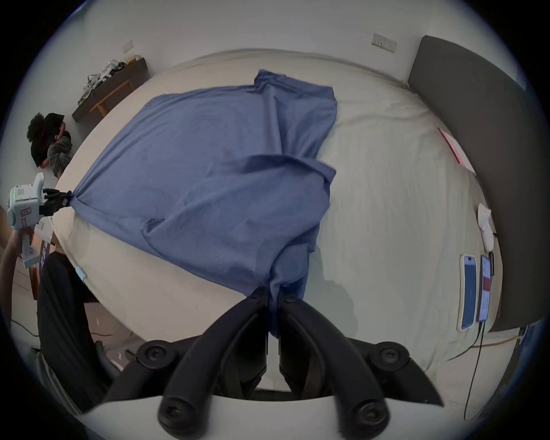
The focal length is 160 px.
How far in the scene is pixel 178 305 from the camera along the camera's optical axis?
0.528ft

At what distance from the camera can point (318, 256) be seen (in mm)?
185

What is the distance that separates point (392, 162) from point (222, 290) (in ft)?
1.161

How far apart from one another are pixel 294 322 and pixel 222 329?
0.114 feet

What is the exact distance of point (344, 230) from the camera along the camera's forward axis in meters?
0.197

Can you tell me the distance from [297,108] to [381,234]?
293 mm

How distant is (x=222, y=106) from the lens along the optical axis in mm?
310

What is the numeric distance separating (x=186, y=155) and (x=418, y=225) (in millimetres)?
414

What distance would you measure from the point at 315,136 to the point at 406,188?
7.48 inches

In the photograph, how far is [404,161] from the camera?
0.831 ft

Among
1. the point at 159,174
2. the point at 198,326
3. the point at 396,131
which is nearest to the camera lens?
the point at 198,326

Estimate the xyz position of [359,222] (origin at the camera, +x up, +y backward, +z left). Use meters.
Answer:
(-0.003, -0.201, -0.114)

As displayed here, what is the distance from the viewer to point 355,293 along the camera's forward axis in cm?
16.7

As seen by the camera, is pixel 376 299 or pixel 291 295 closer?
pixel 291 295

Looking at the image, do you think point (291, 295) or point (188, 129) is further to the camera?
point (188, 129)

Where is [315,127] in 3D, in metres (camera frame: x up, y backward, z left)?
(0.173, -0.268, -0.076)

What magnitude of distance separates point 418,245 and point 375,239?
0.087 metres

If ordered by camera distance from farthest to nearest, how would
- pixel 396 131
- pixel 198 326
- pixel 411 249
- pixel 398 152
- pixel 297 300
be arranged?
1. pixel 396 131
2. pixel 398 152
3. pixel 411 249
4. pixel 198 326
5. pixel 297 300

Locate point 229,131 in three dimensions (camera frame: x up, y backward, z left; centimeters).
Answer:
(16.7, -26.7, 8.6)

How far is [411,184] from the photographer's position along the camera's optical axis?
0.751ft

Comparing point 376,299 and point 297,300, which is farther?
point 376,299

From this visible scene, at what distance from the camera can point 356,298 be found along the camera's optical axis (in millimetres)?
164

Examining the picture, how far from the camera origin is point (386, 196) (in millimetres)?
218
